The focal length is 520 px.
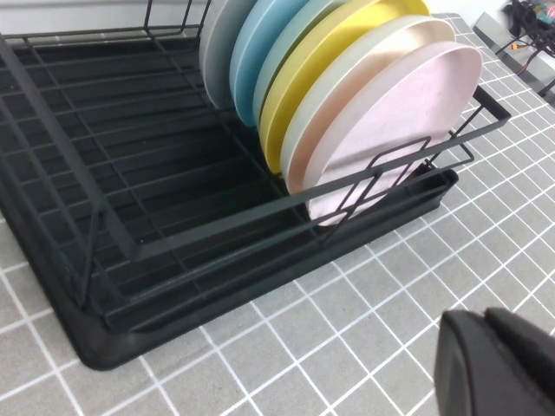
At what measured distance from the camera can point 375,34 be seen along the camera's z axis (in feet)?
1.186

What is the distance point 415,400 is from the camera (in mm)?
402

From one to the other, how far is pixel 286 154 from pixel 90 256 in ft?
0.556

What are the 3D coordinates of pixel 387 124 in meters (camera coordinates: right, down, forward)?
(0.090, -0.073, 0.422)

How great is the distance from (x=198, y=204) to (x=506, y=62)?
2.701 feet

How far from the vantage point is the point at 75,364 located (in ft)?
1.077

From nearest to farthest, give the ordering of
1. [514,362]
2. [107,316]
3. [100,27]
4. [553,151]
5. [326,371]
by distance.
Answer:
[514,362] → [107,316] → [326,371] → [100,27] → [553,151]

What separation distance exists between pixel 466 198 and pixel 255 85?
0.308 m

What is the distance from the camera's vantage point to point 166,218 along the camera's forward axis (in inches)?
15.86

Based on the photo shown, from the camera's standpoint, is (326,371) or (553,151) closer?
(326,371)

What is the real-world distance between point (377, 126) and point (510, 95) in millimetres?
532

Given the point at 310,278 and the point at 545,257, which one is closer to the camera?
the point at 310,278

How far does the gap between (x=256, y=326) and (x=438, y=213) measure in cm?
27.3

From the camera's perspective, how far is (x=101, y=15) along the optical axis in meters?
0.522

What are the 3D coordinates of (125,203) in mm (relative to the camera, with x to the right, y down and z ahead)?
(-113, -9, 397)

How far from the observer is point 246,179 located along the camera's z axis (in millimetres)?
459

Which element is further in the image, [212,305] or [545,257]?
[545,257]

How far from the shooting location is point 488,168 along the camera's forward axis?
0.668 m

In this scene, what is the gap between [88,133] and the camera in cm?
43.0

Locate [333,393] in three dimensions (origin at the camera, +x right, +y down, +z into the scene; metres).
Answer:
(0.042, 0.129, 0.380)

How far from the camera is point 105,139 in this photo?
1.417 feet

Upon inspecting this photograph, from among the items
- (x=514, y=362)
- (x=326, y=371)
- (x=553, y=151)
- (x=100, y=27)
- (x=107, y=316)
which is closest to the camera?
(x=514, y=362)

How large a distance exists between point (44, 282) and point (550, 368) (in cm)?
32.4
